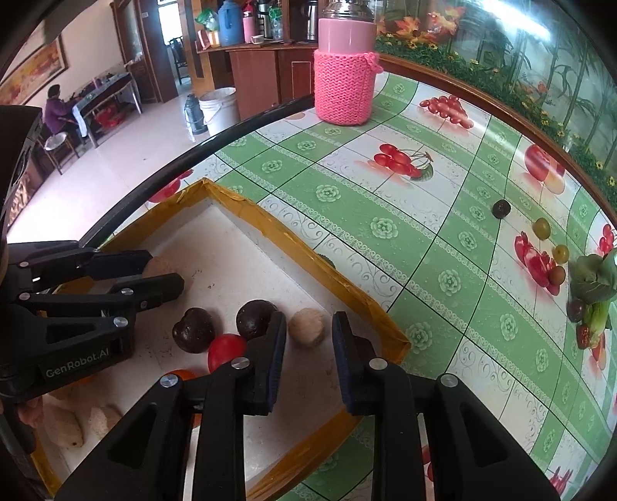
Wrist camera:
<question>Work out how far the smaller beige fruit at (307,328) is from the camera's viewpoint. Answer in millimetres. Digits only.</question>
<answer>128</answer>
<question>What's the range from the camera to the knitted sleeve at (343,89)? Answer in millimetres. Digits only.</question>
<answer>222</answer>
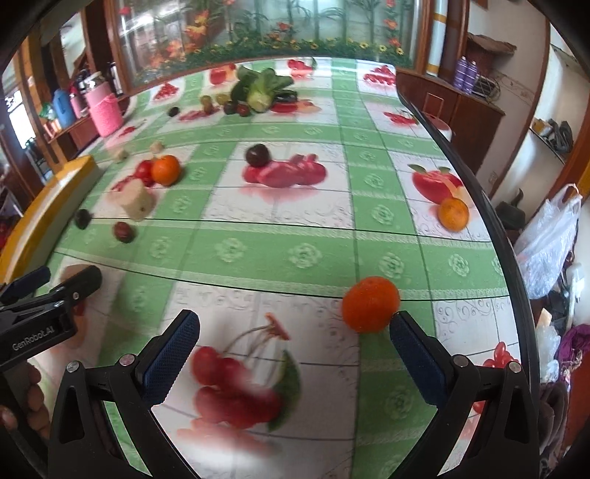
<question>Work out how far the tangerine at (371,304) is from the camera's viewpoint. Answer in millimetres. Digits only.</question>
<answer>114</answer>
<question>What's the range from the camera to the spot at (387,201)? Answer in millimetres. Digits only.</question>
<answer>199</answer>
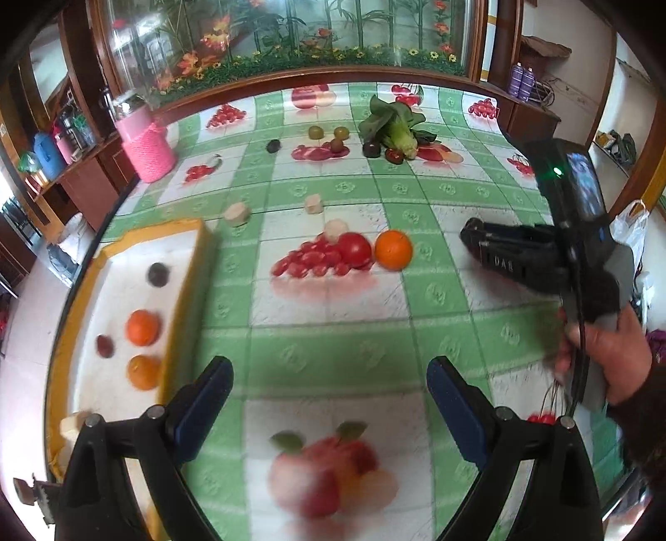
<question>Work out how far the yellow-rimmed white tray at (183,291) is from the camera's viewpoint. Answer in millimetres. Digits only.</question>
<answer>177</answer>
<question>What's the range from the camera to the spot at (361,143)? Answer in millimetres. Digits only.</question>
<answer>358</answer>
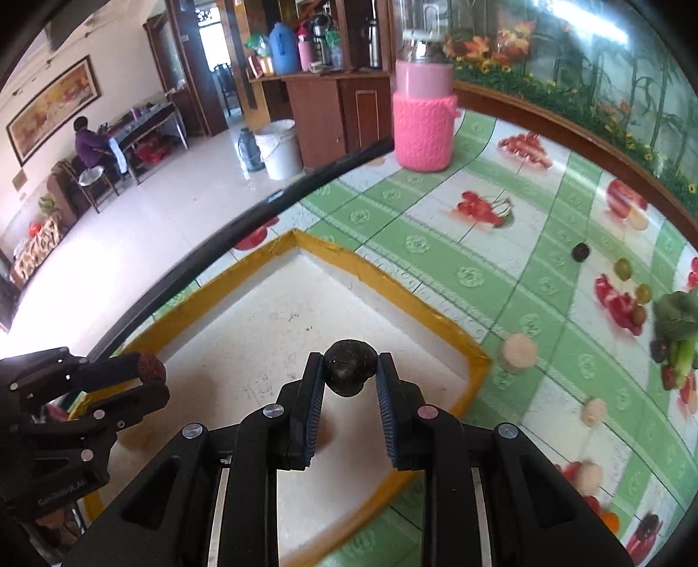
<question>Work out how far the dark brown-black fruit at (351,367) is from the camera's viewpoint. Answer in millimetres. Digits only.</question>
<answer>113</answer>
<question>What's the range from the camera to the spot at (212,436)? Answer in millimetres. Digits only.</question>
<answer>69</answer>
